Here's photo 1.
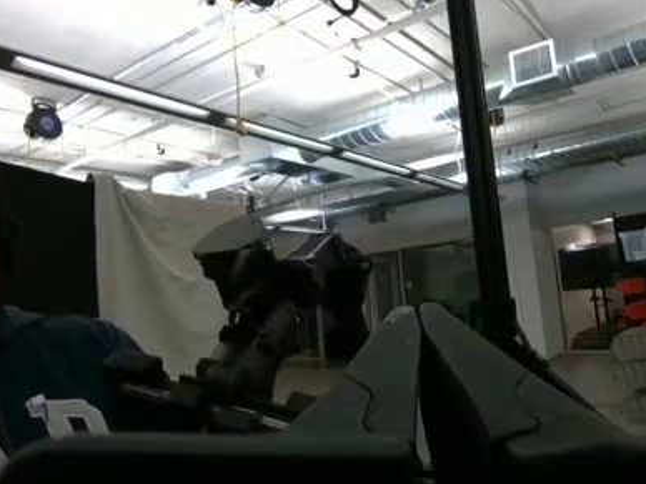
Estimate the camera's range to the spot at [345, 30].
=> 11.5 feet
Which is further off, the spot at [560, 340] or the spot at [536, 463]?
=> The spot at [560, 340]
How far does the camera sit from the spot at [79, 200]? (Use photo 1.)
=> 7.9 feet
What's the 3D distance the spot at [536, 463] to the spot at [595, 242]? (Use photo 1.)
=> 17.0 feet
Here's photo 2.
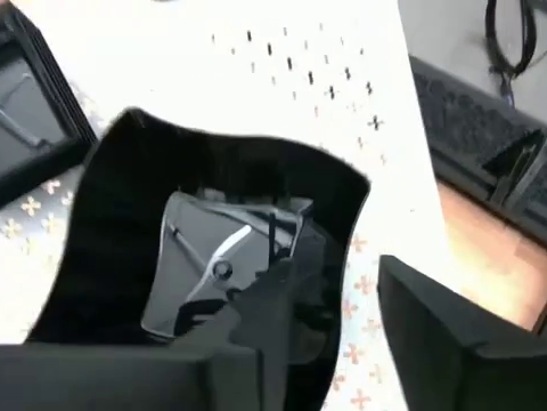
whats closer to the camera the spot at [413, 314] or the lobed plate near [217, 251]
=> The spot at [413, 314]
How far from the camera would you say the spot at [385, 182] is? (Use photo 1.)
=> 16.6 feet
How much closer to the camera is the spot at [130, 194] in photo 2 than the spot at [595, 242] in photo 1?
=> 14.9 feet
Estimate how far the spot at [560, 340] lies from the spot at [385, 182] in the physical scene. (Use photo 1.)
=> 6.9 feet
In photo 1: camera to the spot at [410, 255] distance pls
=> 16.2 feet
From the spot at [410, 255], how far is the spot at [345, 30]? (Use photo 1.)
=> 7.2 feet
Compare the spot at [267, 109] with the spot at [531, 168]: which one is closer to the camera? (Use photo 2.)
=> The spot at [267, 109]
